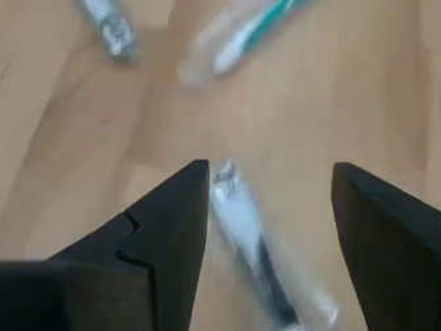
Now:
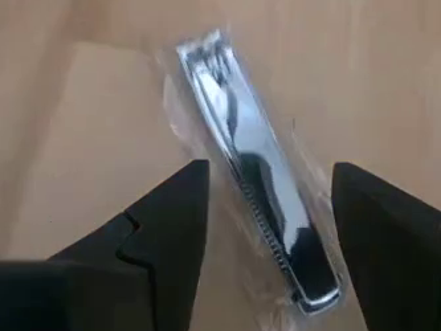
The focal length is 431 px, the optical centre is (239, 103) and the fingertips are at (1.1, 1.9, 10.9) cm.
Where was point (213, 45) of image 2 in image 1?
[226, 174]
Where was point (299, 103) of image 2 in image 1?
[286, 217]
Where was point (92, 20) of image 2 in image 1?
[145, 149]
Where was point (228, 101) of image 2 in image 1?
[235, 211]
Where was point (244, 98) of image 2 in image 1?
[247, 209]
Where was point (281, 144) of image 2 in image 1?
[272, 244]
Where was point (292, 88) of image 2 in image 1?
[280, 207]
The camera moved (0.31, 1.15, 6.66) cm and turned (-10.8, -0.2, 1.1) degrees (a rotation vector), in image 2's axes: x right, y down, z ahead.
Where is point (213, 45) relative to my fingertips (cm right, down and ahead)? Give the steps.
Match in image 1: (226, 174)
Lens distortion: small
Corrected for the turn = (226, 174) rotated by (10.8, 0.2, -1.1) degrees = (228, 92)
Disparity in y = 92 − 45 = 47 px
Pixels from centre = 92 − 103 = -11 px
Depth = (focal length × move down − pixels from centre × move ahead) / disparity = (431 × 1.15 − (-11) × 6.66) / 47 = (495.65 − (-73.26)) / 47 = 568.91 / 47 = 12.1 cm
Right of the camera = (x − centre x) × depth / focal length = (213 − 239) × 12.1 / 431 = -0.7 cm
Down from the camera = (y − centre y) × depth / focal length = (45 − 103) × 12.1 / 431 = -1.6 cm
From the fingertips = (right, down, depth) − fingertips = (-0.7, -1.6, 12.1) − (1.1, 1.9, 10.9) = (-1.8, -3.5, 1.2) cm
Between the fingers? no
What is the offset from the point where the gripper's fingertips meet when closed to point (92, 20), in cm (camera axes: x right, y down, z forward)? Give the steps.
Match in image 1: (145, 149)
Lens distortion: small
Corrected for the turn = (145, 149) rotated by (10.8, 0.2, -1.1) degrees = (147, 69)
Disparity in x = 147 − 92 = 55 px
Pixels from centre = 147 − 239 = -92 px
Depth = (focal length × move right − pixels from centre × move ahead) / disparity = (431 × 0.31 − (-92) × 6.66) / 55 = (133.61 − (-612.72)) / 55 = 746.33 / 55 = 13.6 cm
Right of the camera = (x − centre x) × depth / focal length = (92 − 239) × 13.6 / 431 = -4.6 cm
Down from the camera = (y − centre y) × depth / focal length = (20 − 103) × 13.6 / 431 = -2.6 cm
From the fingertips = (right, down, depth) − fingertips = (-4.6, -2.6, 13.6) − (1.1, 1.9, 10.9) = (-5.7, -4.5, 2.7) cm
Between the fingers? no
